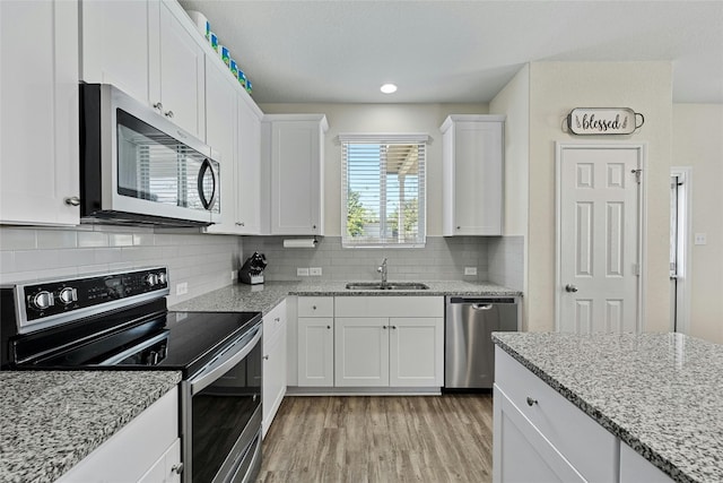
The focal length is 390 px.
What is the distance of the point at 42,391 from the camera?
3.28 feet

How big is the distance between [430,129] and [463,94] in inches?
17.6

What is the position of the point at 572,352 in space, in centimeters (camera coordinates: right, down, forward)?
(72, 38, 133)

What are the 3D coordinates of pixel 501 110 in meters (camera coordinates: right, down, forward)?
(1.29, -1.21, 3.59)

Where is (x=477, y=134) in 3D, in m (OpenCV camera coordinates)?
(1.06, -0.98, 3.54)

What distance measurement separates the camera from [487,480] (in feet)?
6.89

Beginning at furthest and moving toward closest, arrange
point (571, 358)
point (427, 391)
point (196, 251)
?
point (427, 391)
point (196, 251)
point (571, 358)

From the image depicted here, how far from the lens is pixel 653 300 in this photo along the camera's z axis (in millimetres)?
3025

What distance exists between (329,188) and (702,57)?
10.4 ft

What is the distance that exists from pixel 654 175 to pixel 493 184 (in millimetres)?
1197

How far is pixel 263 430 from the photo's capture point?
2.37 m

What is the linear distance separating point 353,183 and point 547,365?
9.79ft

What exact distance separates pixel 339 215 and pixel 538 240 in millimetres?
1841

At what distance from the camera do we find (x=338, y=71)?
3.13 metres

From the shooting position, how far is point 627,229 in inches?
118

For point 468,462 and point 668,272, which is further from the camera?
point 668,272

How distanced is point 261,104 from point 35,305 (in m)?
3.08

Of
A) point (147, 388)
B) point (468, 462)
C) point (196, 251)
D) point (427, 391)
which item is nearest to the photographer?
point (147, 388)

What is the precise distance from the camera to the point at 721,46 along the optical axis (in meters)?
2.76

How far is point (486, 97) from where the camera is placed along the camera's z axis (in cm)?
375

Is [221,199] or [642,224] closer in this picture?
[221,199]

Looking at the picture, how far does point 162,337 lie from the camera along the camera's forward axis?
5.26ft

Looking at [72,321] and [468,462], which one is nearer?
[72,321]
